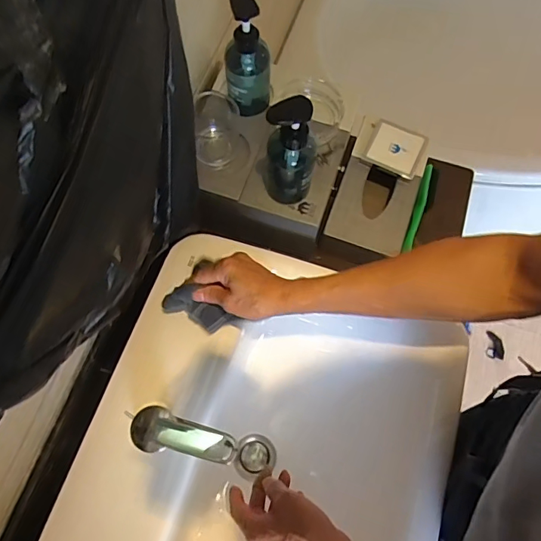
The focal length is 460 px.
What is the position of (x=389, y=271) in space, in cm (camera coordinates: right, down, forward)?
(12.5, 0.0, 47.6)

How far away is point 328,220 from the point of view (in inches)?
27.49

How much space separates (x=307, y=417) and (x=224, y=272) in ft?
0.962

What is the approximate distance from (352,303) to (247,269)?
0.127 m

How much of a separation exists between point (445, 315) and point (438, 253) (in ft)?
0.203

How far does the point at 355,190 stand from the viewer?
722mm

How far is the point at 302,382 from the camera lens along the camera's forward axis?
69.5 centimetres

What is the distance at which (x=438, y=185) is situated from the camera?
79.1cm

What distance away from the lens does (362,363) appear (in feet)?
2.208

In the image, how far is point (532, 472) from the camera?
32.1cm

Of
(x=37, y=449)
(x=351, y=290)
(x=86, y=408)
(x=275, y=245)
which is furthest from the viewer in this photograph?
(x=275, y=245)

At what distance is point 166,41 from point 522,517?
514mm

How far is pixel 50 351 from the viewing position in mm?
392

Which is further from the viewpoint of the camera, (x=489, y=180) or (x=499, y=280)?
(x=489, y=180)

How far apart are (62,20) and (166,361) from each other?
427mm

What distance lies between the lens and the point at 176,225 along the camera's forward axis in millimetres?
639

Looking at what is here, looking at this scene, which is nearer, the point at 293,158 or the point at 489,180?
the point at 293,158

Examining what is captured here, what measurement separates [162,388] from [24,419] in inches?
6.36

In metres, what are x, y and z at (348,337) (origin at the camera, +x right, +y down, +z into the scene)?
(0.114, 0.098, 0.668)

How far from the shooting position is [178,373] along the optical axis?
611mm

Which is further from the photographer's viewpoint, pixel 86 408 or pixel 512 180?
pixel 512 180

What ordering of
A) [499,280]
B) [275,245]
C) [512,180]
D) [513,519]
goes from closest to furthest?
1. [513,519]
2. [499,280]
3. [275,245]
4. [512,180]

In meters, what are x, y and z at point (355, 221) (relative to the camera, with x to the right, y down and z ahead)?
(0.132, -0.076, 0.702)
